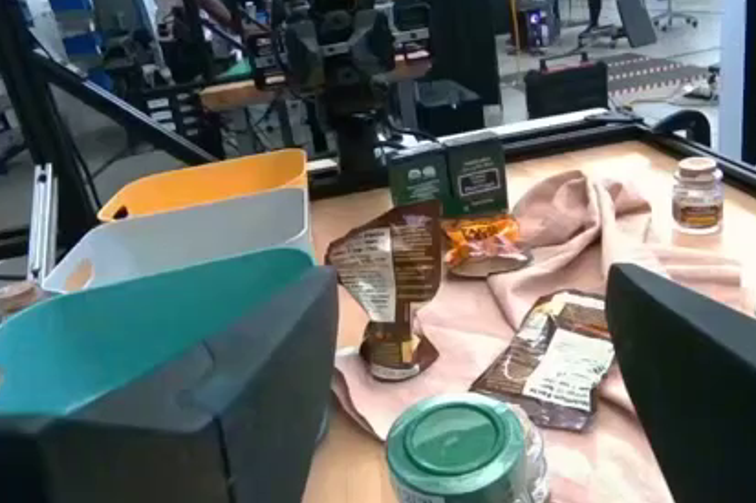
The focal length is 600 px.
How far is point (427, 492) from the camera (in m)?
0.17
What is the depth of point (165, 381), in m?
0.07
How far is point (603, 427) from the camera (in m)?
0.32
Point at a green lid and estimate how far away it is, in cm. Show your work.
Pixel: (456, 436)
Endpoints: (387, 451), (522, 451)
Size in pixels = 522 − 387 = 135 px
Physical size ≈ 4.1 cm
Depth = focal length × physical size ÷ size in pixels = 600 × 4.1 ÷ 135 = 18.2 cm
